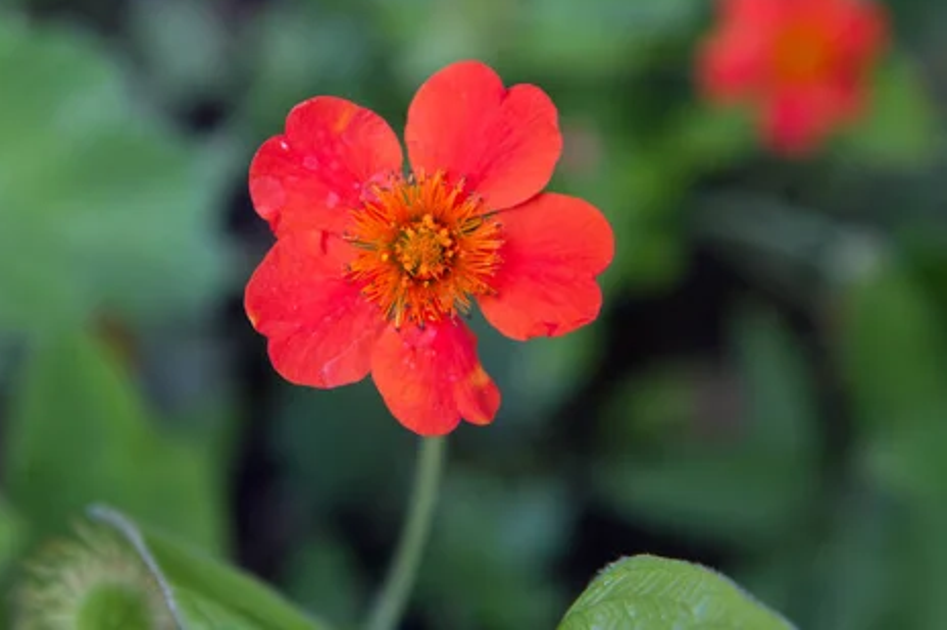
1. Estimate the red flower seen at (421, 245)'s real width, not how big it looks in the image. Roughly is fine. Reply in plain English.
Best guess: 3 centimetres.
